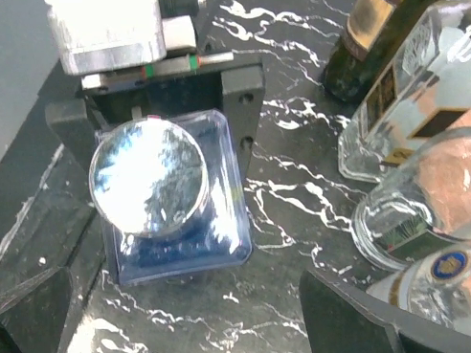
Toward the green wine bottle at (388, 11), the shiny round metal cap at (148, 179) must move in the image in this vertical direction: up.
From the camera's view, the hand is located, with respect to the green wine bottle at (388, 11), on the left.
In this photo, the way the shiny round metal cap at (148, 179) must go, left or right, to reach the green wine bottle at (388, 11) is right.
